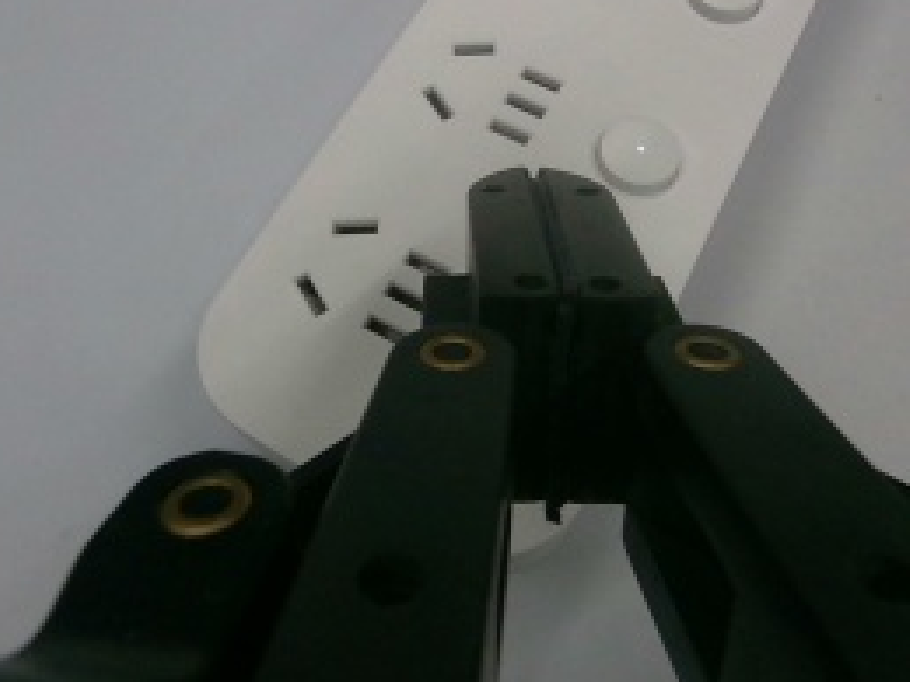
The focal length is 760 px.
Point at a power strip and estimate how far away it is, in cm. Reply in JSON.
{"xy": [586, 61], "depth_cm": 14.5}
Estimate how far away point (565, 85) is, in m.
0.14
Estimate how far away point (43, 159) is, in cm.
17.4
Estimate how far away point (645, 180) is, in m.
0.13
